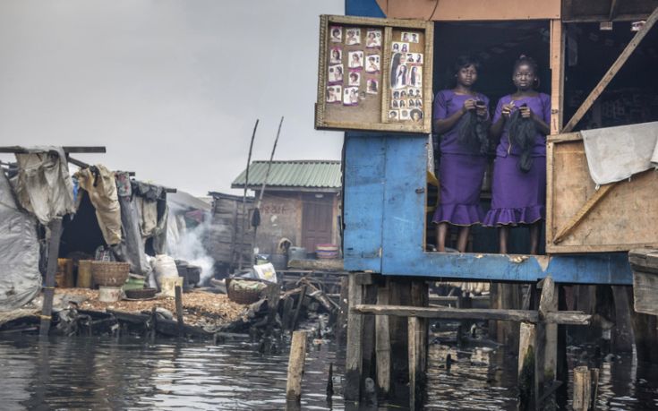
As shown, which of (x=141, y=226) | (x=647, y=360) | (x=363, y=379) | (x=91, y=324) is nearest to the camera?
(x=363, y=379)

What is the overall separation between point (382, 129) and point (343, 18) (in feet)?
4.15

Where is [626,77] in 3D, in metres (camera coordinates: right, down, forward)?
(4.17, -1.80, 11.76)

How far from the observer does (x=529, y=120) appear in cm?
910

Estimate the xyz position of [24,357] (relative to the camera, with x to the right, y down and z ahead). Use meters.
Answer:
(-4.57, 2.29, 12.59)

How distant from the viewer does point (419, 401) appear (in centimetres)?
882

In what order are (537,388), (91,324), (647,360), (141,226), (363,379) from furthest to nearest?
1. (141,226)
2. (91,324)
3. (647,360)
4. (363,379)
5. (537,388)

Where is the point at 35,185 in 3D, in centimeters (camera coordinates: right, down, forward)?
(-570, -38, 1627)

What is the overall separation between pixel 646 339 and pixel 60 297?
11.1 meters

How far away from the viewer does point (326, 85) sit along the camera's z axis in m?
8.98

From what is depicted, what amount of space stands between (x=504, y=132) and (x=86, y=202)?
479 inches

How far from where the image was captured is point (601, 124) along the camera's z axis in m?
11.6

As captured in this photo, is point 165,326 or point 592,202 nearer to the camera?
point 592,202

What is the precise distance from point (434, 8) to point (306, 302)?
11.8m

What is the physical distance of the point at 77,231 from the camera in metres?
19.4

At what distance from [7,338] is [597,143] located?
11651 mm

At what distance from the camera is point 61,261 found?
1803cm

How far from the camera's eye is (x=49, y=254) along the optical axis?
16109 mm

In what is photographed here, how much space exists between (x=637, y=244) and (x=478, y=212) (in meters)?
2.14

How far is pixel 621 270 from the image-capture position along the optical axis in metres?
8.41

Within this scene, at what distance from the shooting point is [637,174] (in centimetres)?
803

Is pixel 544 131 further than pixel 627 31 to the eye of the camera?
No

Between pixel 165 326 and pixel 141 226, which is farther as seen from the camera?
pixel 141 226
